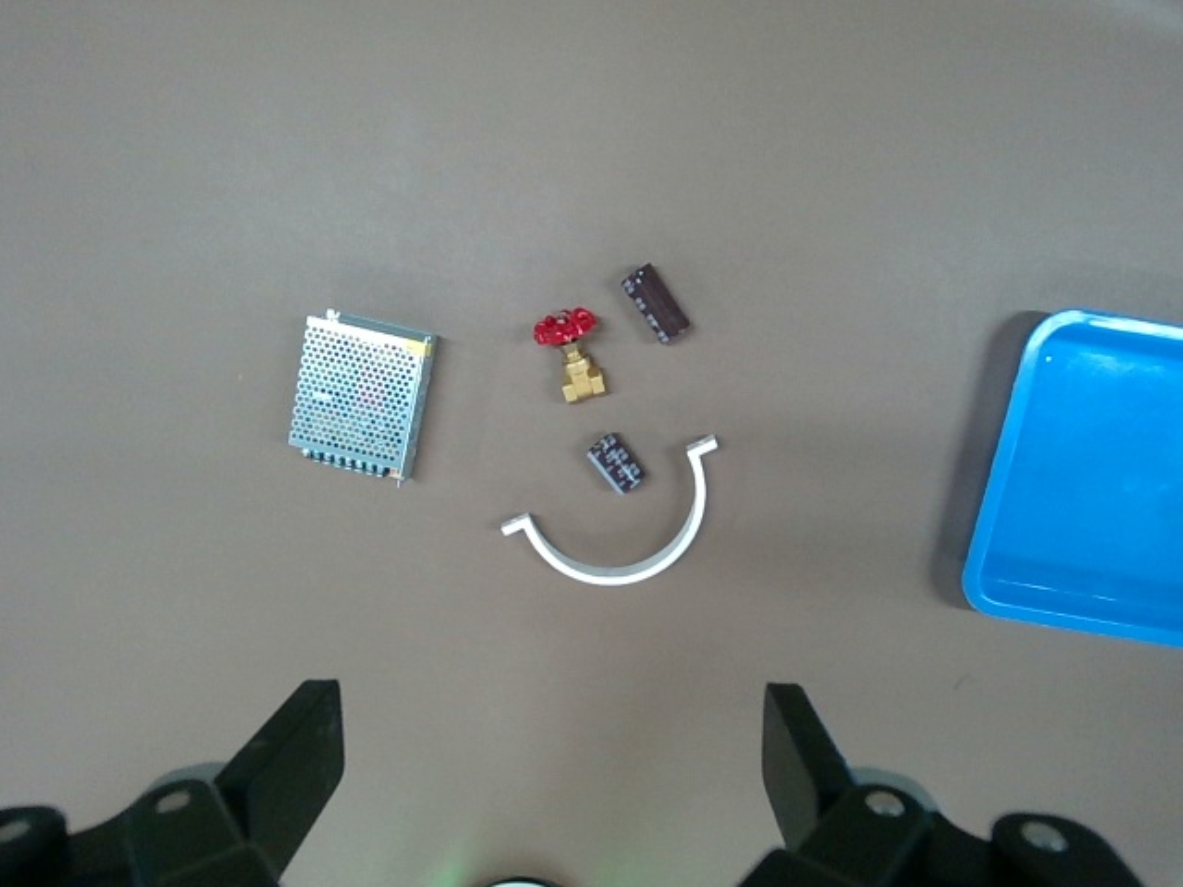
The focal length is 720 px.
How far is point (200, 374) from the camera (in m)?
0.63
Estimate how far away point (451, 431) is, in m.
0.63
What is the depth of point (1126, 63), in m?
0.56
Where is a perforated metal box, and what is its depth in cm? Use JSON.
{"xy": [363, 379], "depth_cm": 59.4}
